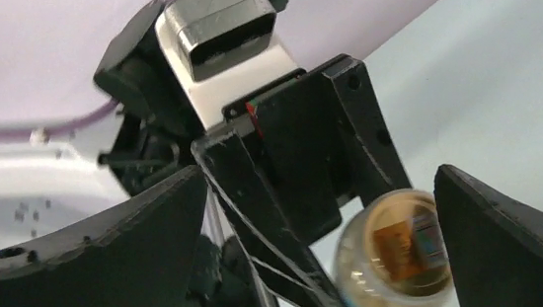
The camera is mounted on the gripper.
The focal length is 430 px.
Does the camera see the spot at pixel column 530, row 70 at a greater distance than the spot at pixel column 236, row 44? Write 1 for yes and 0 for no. 1
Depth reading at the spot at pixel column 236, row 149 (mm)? 198
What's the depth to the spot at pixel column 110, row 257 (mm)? 89
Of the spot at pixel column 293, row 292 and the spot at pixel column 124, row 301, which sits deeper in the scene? spot at pixel column 293, row 292
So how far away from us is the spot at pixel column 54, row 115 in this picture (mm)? 722
